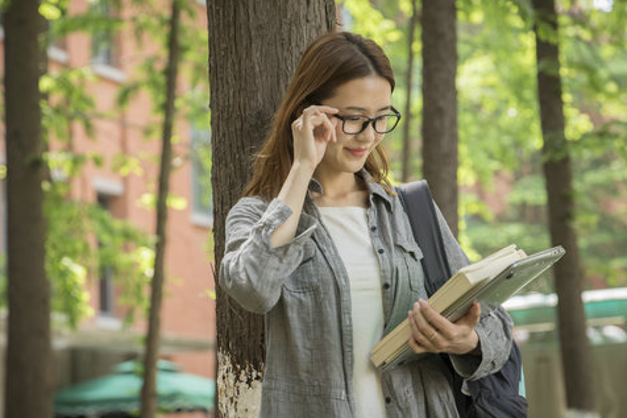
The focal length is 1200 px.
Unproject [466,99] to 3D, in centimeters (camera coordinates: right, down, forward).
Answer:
(263, -187, 2050)

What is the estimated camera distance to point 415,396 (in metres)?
3.14

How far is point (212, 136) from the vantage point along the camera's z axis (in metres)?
4.15

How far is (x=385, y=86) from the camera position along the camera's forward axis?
3.31 m

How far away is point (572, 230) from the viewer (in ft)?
43.1

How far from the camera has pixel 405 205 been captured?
11.3ft

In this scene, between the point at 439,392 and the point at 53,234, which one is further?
the point at 53,234

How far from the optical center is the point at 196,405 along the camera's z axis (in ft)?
61.8

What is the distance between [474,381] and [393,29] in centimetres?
1305

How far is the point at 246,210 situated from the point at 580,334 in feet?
33.8

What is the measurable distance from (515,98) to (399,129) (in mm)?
4165

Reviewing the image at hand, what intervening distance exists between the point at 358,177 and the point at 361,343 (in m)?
0.57

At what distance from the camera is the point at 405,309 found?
3.19 m

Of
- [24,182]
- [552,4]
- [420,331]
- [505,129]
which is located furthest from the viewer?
[505,129]

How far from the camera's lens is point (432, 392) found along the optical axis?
3173 millimetres

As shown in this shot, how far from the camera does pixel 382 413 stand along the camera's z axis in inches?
123

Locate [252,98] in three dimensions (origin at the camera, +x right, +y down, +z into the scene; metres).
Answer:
(-0.21, -0.38, 4.08)

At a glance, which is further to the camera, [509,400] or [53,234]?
[53,234]

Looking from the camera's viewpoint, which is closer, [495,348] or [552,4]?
[495,348]

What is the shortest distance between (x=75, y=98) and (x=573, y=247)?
6100mm

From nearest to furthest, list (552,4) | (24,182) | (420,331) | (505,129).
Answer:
(420,331) < (24,182) < (552,4) < (505,129)

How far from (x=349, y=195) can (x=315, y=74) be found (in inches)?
14.5

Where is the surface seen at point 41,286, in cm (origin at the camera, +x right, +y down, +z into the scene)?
(-250, 71, 1099)
